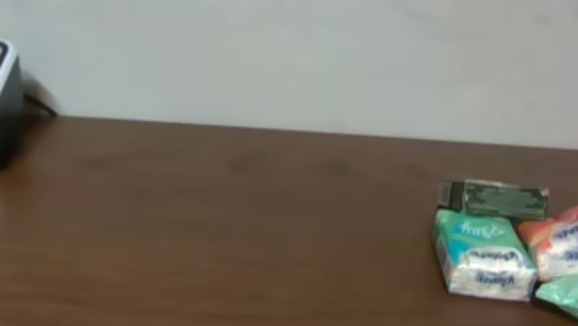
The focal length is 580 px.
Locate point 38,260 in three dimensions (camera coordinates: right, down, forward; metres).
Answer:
(-0.175, 0.068, 0.380)

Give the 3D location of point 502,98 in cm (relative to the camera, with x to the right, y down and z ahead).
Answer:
(21.4, -6.3, 63.2)

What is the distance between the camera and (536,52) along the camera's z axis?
0.613 meters

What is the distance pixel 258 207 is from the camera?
48.1cm

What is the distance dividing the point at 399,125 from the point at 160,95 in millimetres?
253

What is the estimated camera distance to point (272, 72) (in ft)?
1.964

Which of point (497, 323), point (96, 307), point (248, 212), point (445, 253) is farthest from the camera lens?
point (248, 212)

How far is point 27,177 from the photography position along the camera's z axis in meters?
0.482

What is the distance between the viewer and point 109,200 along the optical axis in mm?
462

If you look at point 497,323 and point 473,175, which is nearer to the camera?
point 497,323

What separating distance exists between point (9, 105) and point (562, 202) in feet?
1.663

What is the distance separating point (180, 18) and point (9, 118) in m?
0.189

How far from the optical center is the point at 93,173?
49.9 cm

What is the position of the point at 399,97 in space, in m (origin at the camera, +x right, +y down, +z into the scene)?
(0.110, -0.066, 0.622)

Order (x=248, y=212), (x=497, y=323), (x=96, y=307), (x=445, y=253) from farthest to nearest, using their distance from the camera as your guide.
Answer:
1. (x=248, y=212)
2. (x=445, y=253)
3. (x=497, y=323)
4. (x=96, y=307)

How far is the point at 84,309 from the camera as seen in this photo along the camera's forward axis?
0.345 m

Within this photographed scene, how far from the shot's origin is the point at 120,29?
0.564 meters

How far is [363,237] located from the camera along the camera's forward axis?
18.04 inches

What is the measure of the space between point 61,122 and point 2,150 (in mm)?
103

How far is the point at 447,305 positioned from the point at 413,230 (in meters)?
0.090

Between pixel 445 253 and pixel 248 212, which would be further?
pixel 248 212

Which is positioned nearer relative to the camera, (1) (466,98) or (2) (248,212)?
(2) (248,212)

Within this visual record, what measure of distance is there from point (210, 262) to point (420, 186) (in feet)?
0.753
